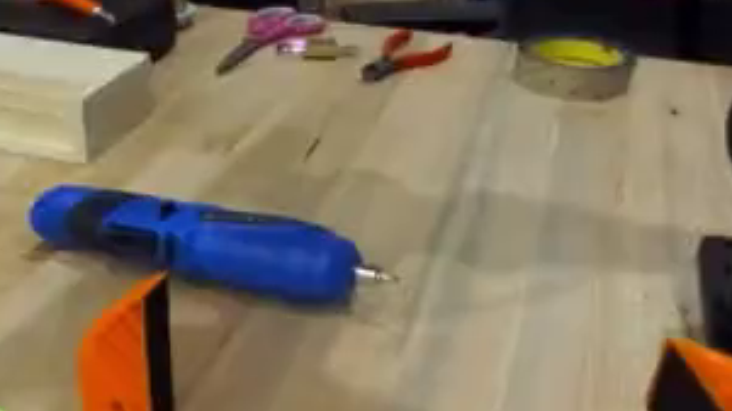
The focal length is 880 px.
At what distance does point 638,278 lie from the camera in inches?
22.18

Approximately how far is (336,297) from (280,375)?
0.204 feet

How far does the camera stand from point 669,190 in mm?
675

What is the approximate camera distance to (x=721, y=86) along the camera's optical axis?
34.63 inches

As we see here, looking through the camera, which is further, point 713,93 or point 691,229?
point 713,93

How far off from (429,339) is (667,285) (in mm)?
163

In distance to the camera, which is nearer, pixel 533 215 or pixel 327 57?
pixel 533 215

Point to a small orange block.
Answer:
(130, 361)

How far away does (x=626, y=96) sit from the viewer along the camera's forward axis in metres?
0.85

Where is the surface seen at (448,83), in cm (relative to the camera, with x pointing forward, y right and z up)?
(84.7, 7.3, 11.0)

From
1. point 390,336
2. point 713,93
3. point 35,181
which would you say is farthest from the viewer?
point 713,93

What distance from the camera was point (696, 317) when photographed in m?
0.53

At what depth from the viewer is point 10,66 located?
0.68 m

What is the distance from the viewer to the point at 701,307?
538 millimetres

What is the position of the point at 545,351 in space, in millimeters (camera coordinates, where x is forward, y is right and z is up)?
(487, 96, -79)

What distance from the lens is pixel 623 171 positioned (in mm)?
700

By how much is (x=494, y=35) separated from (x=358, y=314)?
887 millimetres

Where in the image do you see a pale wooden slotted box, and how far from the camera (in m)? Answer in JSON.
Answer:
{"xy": [3, 93], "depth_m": 0.659}

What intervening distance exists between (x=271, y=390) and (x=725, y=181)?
416 mm
